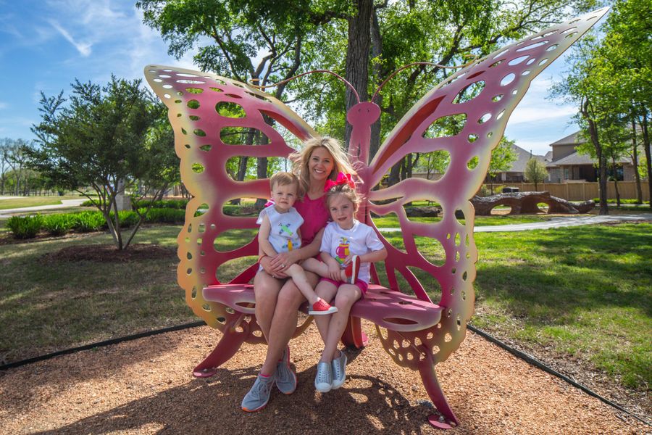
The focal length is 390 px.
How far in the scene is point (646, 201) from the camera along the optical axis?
2859 cm

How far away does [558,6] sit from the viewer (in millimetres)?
16625

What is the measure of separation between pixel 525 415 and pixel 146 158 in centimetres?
738

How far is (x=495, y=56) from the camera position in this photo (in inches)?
101

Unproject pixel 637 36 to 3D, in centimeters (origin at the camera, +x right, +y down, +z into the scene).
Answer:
(720, -417, 911)

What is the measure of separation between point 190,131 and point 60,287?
4.07m

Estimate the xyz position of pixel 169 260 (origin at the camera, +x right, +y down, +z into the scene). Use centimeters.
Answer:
(-301, 83, 757)

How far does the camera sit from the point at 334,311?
2.33 metres

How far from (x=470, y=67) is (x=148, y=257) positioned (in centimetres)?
696

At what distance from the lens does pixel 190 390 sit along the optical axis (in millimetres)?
2785

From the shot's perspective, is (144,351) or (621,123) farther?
(621,123)

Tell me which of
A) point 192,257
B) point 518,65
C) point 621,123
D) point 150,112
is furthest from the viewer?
point 621,123

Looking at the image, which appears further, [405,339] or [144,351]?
[144,351]

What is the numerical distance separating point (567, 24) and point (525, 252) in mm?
6020

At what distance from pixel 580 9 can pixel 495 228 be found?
1147 centimetres

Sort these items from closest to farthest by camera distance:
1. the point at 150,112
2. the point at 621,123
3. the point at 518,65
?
the point at 518,65 → the point at 150,112 → the point at 621,123

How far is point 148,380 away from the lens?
2.97 m

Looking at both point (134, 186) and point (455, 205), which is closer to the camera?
point (455, 205)

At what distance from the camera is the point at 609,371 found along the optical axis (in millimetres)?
2988

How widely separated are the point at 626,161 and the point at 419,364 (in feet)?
149

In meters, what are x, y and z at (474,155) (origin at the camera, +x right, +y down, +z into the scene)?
(0.85, -0.36, 2.26)

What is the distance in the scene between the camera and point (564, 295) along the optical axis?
16.1 ft

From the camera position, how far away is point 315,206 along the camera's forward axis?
294cm
